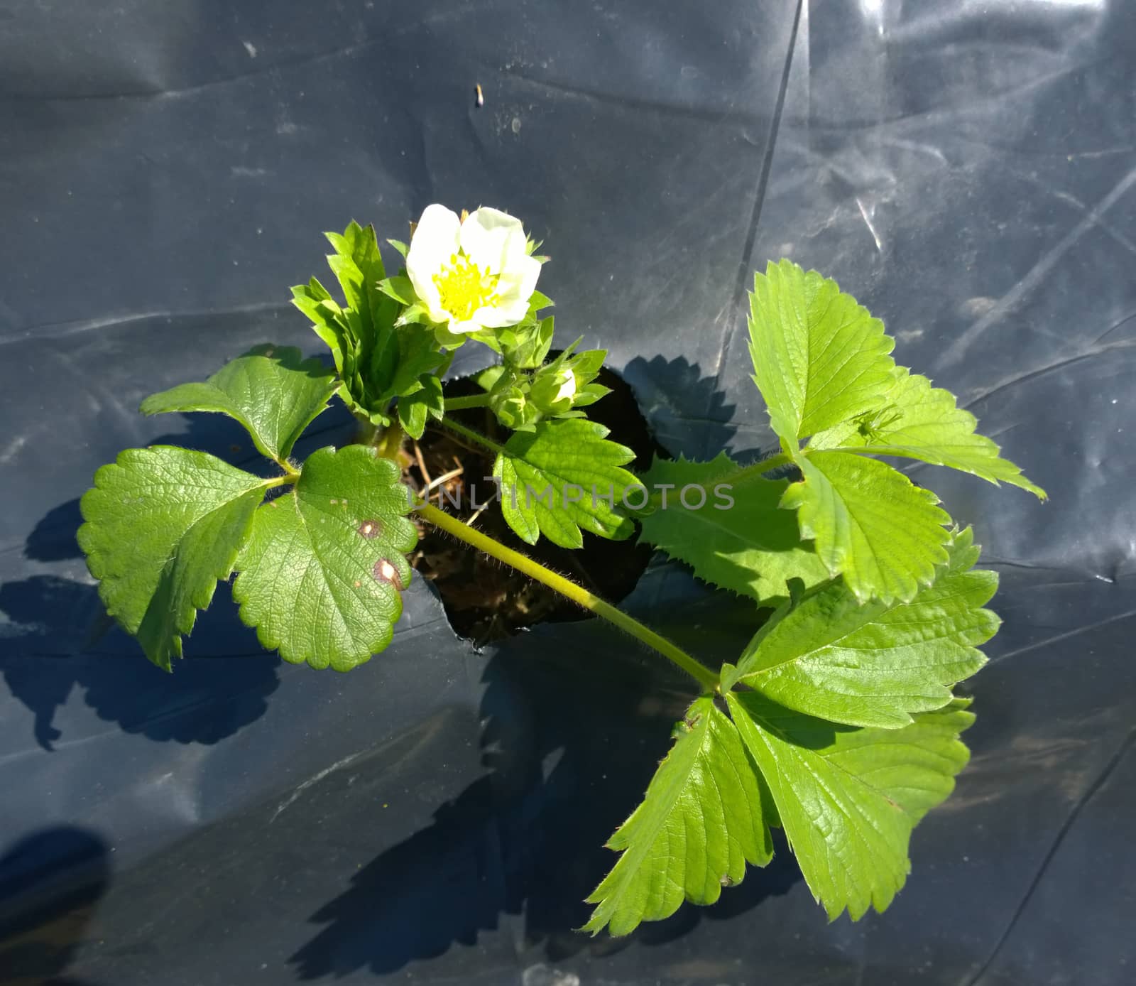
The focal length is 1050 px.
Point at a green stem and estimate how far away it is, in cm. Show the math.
Pixel: (569, 593)
Edge pixels: (419, 506), (717, 680)
Size in pixels = sqrt((717 - 419)^2 + (680 - 506)^2) = 345 px
Real size ≈ 7.4 cm
Distance = focal length * real size / size in pixels = 1050 * 7.4 / 345 = 22.5 cm
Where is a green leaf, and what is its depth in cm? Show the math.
Pixel: (875, 648)
Edge pixels: (727, 688), (993, 614)
Size in pixels = sqrt((993 - 727)^2 + (688 - 614)^2) = 276 px
Real size ≈ 5.8 cm
Distance = focal length * real size / size in pixels = 1050 * 5.8 / 276 = 22.1 cm
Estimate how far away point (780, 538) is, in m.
0.247
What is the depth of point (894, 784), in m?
0.232
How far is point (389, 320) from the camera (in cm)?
21.4
